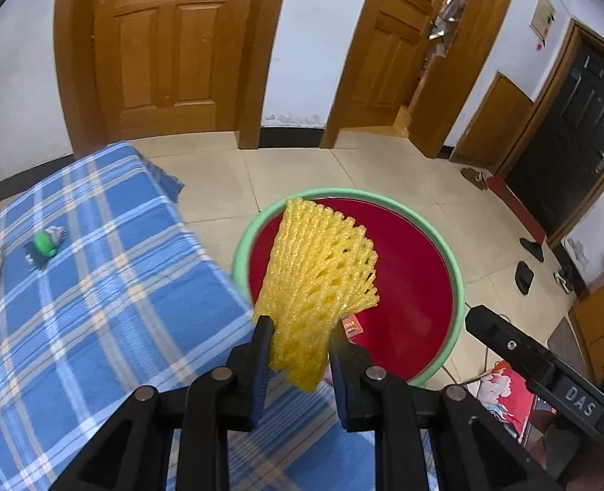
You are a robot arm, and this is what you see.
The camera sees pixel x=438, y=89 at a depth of 1.49 m.
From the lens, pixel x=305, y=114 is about 1.22 m away.
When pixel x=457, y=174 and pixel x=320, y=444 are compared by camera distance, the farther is pixel x=457, y=174.
